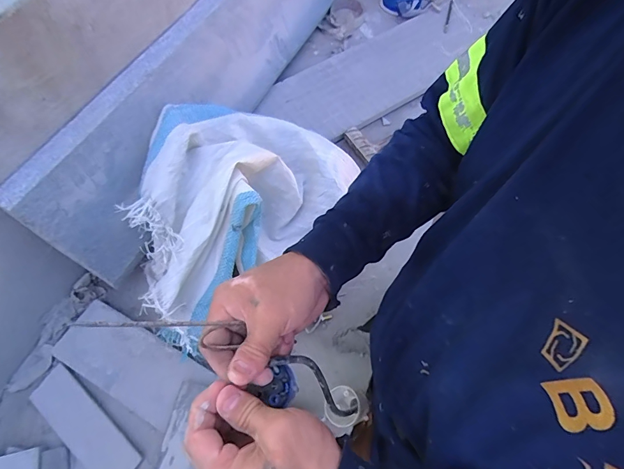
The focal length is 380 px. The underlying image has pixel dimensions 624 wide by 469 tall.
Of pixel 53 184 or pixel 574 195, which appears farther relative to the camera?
pixel 53 184

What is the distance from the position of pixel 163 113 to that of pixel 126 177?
0.328ft

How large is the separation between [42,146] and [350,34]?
666 millimetres

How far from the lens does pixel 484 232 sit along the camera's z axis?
0.252 metres

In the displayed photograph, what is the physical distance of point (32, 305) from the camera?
526mm

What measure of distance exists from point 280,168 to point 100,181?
0.238 metres

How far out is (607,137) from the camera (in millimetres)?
177

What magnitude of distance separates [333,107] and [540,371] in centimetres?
63.4

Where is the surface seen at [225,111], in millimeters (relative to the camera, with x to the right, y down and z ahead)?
(-128, -183, 565)

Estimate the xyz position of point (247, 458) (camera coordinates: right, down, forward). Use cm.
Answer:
(-4.1, 14.1, 23.9)

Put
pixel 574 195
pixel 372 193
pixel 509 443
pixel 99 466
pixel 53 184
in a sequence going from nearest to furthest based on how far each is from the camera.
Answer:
pixel 574 195 → pixel 509 443 → pixel 372 193 → pixel 53 184 → pixel 99 466

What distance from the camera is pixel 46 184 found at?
1.428ft

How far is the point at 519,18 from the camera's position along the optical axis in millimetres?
268

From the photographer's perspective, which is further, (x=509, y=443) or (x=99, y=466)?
(x=99, y=466)

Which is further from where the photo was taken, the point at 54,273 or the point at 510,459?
the point at 54,273

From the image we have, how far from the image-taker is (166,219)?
0.475m

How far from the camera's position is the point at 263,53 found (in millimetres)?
696

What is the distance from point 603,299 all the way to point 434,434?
17.7cm

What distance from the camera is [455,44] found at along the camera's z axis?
83.7 cm

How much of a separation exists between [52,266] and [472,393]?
0.551 meters

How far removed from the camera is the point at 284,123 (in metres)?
0.595

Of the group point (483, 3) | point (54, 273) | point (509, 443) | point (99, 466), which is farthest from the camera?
point (483, 3)

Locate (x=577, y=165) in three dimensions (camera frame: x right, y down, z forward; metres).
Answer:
(0.133, -0.035, 0.190)
